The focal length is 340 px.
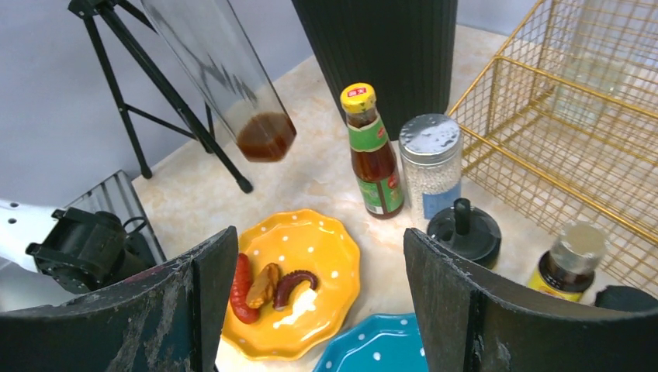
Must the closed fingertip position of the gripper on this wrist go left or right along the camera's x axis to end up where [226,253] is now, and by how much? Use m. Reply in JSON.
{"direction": "left", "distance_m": 0.036}

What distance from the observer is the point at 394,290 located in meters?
0.388

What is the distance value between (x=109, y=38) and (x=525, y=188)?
678 millimetres

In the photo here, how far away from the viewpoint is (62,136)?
1.980 feet

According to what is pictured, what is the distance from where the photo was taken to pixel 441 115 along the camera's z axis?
1.080 feet

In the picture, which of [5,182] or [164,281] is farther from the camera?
[5,182]

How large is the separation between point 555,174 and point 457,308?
1.377ft

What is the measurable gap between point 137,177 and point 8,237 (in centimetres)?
38.1

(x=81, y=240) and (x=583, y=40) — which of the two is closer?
(x=583, y=40)

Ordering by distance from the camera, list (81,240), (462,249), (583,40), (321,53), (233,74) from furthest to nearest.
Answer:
(321,53)
(81,240)
(583,40)
(233,74)
(462,249)

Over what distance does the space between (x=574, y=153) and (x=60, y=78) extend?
2.608 ft

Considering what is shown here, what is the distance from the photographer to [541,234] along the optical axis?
0.380m

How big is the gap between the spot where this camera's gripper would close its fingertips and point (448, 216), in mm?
186

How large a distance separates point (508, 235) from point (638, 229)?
5.80 inches

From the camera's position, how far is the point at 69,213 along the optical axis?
0.385m

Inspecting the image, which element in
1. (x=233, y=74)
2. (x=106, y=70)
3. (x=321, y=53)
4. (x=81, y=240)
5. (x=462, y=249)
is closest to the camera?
(x=462, y=249)

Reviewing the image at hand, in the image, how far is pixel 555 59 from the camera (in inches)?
16.24

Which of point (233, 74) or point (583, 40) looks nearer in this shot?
point (233, 74)

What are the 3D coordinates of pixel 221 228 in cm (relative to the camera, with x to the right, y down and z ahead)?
(-16.8, 6.2, 52.2)

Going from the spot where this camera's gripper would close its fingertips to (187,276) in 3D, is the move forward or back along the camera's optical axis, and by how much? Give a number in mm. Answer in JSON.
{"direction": "back", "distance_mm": 54}

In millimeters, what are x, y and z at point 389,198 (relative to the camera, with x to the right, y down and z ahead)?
(75, 13, 414)

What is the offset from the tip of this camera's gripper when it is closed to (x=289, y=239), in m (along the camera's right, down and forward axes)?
(-0.050, 0.050, 0.312)

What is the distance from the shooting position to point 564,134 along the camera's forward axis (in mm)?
448

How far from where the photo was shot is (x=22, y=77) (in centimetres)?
53.2

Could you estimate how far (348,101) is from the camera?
318 millimetres

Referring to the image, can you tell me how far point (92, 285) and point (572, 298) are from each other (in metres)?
0.482

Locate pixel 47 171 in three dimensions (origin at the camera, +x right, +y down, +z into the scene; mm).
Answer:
(-524, -31, 617)
